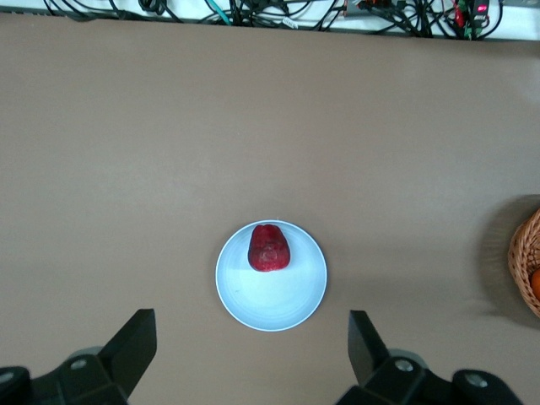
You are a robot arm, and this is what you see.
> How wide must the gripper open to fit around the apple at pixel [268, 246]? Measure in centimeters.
6.4 cm
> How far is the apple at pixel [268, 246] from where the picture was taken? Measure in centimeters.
51.4 cm
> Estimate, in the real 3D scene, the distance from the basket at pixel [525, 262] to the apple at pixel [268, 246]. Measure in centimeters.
44.6 cm
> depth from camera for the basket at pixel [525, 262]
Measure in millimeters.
560 mm
